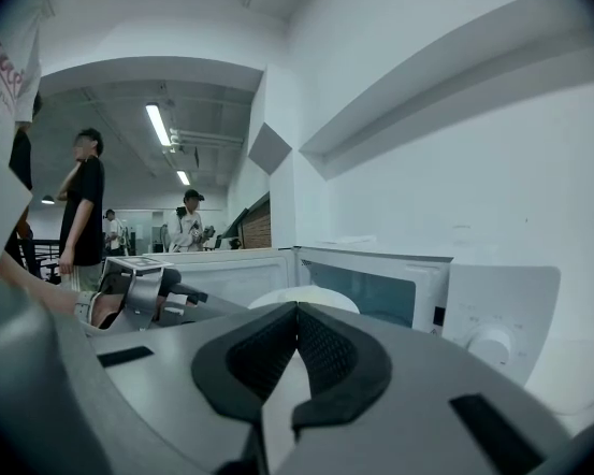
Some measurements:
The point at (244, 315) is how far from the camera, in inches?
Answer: about 3.6 in
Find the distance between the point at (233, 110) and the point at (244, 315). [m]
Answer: about 3.237 m
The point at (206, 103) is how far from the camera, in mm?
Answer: about 1952 mm
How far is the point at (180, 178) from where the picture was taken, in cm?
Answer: about 405.0 cm
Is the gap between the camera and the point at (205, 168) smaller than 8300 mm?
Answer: yep
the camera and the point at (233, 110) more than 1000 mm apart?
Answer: yep
